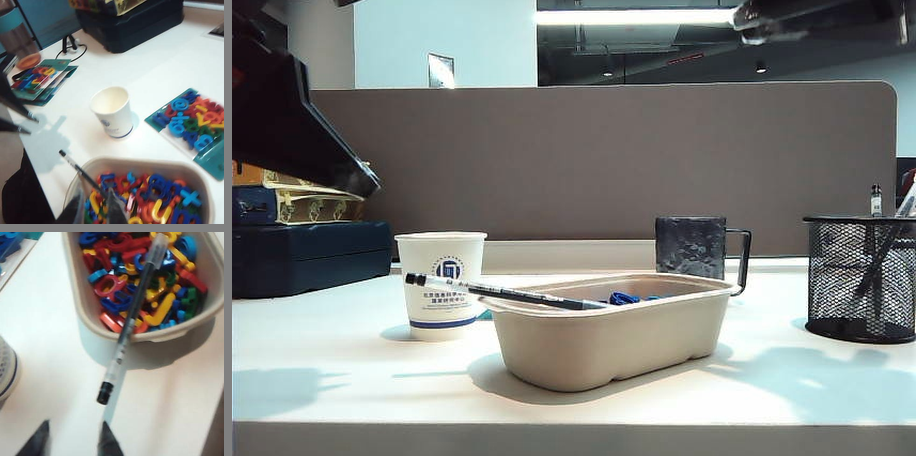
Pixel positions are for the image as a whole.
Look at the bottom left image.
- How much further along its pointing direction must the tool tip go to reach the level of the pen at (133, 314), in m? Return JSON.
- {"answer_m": 0.104}
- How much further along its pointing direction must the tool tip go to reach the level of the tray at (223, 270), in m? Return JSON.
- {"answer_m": 0.130}
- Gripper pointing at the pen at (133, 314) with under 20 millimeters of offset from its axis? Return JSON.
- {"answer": false}
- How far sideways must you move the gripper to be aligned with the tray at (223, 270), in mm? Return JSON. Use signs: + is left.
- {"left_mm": -93}
